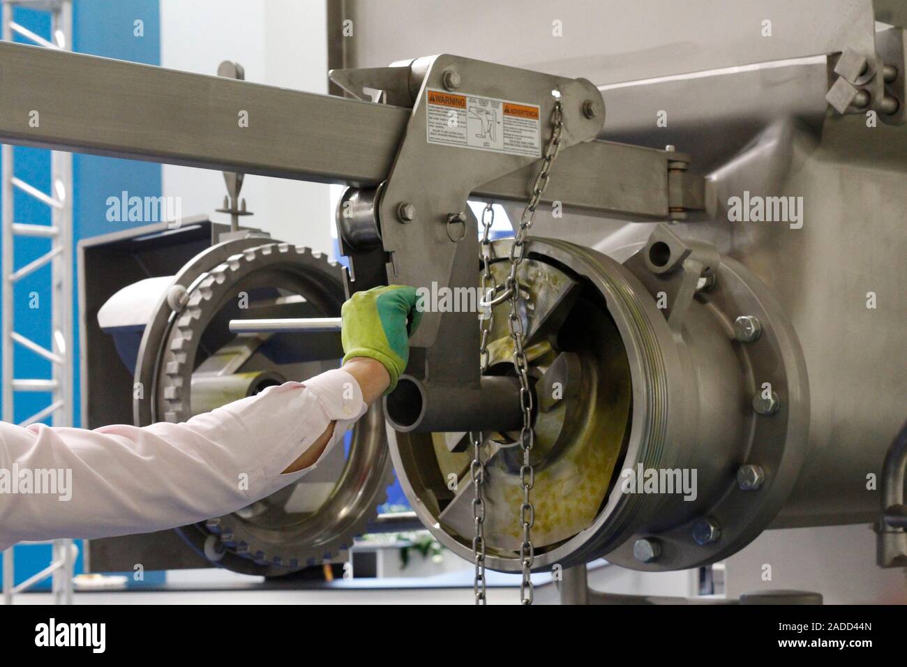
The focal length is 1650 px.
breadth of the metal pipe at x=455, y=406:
0.05m.
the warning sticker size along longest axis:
0.13m.
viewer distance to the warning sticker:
1.84m.
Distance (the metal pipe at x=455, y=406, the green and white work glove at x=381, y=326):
0.15m.
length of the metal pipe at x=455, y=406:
0.15m.
